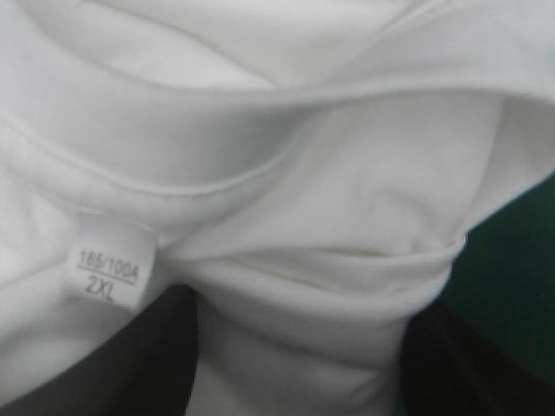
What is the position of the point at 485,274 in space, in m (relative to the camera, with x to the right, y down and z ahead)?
(0.049, 0.016, 0.118)

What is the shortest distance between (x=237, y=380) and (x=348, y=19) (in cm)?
8.9

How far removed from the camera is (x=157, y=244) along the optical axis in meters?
0.109

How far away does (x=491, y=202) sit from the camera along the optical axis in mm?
106

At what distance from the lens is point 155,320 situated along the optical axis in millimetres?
100

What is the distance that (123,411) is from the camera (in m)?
0.077

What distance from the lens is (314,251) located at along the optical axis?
10.1cm

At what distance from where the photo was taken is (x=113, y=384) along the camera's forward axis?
0.259 feet

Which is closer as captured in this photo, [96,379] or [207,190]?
[96,379]

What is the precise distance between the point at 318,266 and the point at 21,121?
73mm

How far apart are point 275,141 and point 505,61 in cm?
4.9

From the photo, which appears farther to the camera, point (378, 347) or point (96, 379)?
point (378, 347)

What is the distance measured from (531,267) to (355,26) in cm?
6.8

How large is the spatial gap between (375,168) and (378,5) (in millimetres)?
39

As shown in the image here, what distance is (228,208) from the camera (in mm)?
107

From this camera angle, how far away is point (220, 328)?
0.384 ft

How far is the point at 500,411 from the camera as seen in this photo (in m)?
0.071

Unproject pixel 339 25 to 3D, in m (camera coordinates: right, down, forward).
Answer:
(0.014, -0.042, 0.113)

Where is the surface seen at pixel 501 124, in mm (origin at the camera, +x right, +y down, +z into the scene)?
(47, -18, 104)

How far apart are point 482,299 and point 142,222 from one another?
8.1cm
